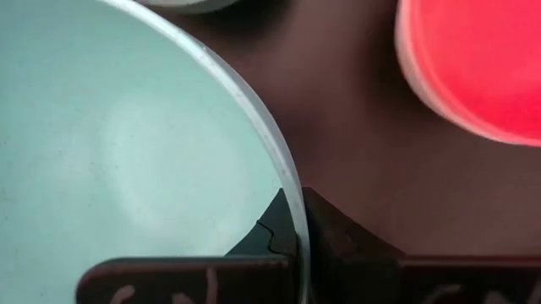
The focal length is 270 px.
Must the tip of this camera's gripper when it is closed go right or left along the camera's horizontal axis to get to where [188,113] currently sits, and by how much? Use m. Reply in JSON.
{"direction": "left", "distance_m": 0.047}

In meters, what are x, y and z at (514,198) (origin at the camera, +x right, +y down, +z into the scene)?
(0.203, 0.037, 0.227)

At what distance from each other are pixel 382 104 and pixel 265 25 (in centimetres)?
11.7

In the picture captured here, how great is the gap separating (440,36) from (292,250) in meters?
0.138

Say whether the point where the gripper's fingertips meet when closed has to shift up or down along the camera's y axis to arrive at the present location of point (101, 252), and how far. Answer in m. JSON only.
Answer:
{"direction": "down", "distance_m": 0.030}

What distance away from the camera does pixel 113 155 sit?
13.5cm

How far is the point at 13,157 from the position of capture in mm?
123

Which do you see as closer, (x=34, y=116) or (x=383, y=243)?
(x=383, y=243)

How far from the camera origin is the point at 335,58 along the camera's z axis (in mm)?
225

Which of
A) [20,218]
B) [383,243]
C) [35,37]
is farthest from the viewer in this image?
[20,218]

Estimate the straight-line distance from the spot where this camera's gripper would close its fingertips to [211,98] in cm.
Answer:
5.4

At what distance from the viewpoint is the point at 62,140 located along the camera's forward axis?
0.128 m

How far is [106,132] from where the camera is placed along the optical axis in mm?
131

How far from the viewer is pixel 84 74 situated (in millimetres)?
115

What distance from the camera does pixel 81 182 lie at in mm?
136

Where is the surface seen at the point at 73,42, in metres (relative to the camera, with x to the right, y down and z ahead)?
(-0.078, -0.044, 0.106)

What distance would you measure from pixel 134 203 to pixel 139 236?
0.056 ft

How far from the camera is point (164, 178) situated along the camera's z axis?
5.34 inches

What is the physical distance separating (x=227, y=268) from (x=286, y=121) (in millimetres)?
206

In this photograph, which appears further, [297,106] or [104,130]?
[297,106]

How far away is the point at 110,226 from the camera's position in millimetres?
140

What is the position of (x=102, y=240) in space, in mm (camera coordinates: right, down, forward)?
(-87, 44, 138)

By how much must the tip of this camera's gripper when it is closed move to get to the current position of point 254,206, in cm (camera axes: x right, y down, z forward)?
(-1.8, 0.4, 1.4)

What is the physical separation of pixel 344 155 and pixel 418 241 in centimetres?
10.2

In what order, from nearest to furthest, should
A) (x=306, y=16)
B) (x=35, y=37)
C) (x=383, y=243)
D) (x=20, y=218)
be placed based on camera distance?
1. (x=383, y=243)
2. (x=35, y=37)
3. (x=20, y=218)
4. (x=306, y=16)

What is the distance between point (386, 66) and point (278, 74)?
8.9 cm

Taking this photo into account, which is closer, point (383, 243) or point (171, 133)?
point (383, 243)
